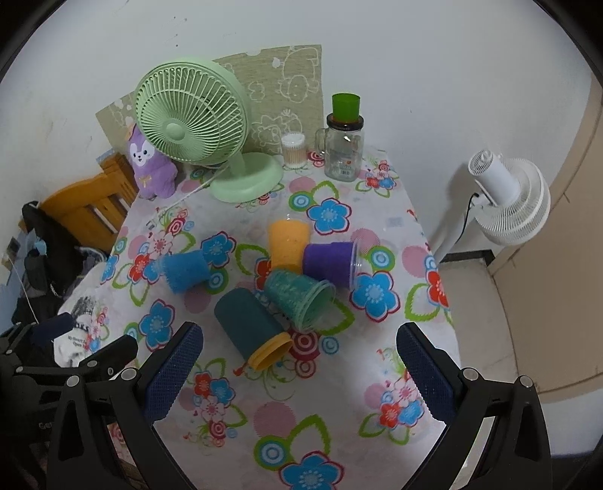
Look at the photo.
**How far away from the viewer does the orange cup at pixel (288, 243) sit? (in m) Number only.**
0.341

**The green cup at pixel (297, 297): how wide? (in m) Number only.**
0.060

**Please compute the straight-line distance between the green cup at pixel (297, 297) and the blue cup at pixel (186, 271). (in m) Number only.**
0.185

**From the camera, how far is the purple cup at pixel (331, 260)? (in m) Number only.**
0.312

